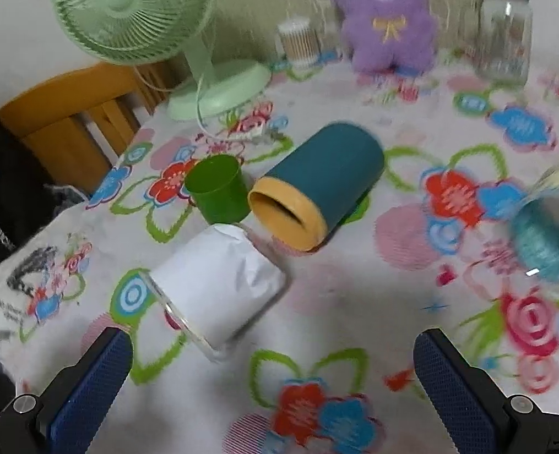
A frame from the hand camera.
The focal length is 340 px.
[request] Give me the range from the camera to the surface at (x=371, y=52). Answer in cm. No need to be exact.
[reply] 41
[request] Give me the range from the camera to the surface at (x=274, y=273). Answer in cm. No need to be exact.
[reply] 21
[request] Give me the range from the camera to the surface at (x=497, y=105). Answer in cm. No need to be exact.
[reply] 33
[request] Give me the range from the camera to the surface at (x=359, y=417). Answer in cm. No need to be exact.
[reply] 17
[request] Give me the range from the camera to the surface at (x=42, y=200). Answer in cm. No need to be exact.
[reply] 80
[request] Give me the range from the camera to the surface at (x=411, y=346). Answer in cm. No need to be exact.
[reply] 19
